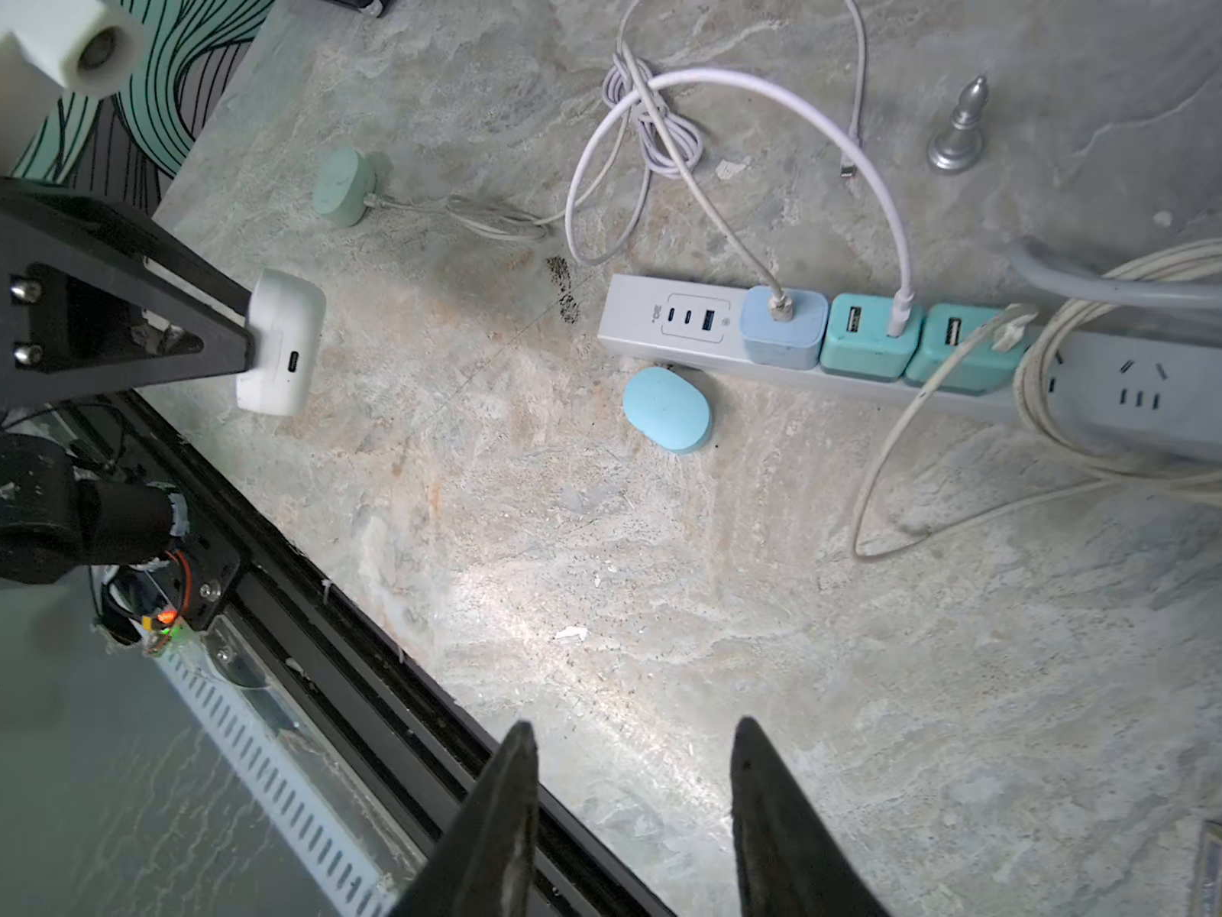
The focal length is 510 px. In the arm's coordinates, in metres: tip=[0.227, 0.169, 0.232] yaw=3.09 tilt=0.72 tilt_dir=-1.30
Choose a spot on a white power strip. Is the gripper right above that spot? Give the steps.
White power strip: pixel (1200, 403)
Spot straight below the gripper: (723, 627)
Gap right in the picture ≈ 0.232 m
Gap up in the picture ≈ 0.107 m
Picture right, in the arm's axes = (cos(yaw), sin(yaw)) = (cos(3.09), sin(3.09)) = (-0.999, 0.052)
Picture up, in the arm's axes = (-sin(yaw), cos(yaw)) = (-0.052, -0.999)
Move = gap right × picture right + gap up × picture up = 0.232 × (-0.999, 0.052) + 0.107 × (-0.052, -0.999) = (-0.237, -0.095) m
Goal = tip + move = (0.227, 0.169) + (-0.237, -0.095) = (-0.010, 0.074) m
Length of the move = √((-0.237)² + (-0.095)²) = 0.255 m
Lined up (within 0.02 m)? 0.255 ≥ 0.02, so no
